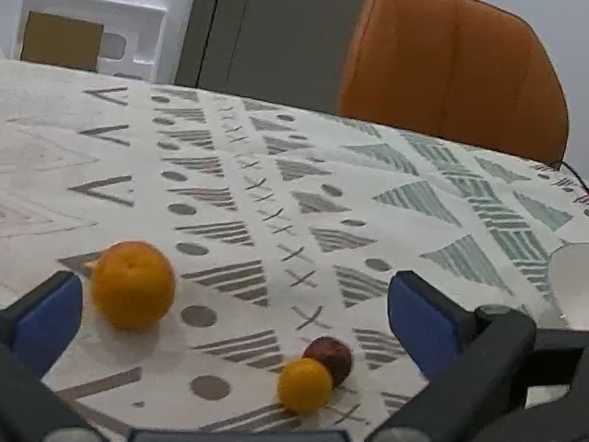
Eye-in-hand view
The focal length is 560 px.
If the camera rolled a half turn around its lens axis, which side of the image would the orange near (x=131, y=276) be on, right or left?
right
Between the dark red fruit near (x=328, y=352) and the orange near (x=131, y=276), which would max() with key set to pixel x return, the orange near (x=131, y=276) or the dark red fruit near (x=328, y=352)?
the dark red fruit
